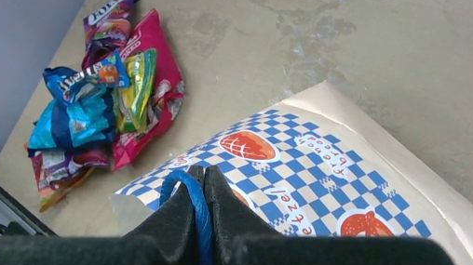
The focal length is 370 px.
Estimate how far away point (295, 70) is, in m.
0.56
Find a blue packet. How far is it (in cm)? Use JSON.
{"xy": [65, 127], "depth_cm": 59.5}
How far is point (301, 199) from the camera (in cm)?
23.3
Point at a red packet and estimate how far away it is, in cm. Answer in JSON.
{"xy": [148, 35], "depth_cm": 65.2}
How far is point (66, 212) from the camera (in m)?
0.67
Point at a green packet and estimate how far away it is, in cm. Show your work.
Pixel: (133, 98)
Edge pixels: (128, 131), (141, 52)
Span in pixels = √((141 - 128)² + (131 - 52)²) = 80 px
Actual span ≈ 13.0 cm
Depth = focal length × actual span / span in pixels = 370 × 13.0 / 80 = 60.1 cm
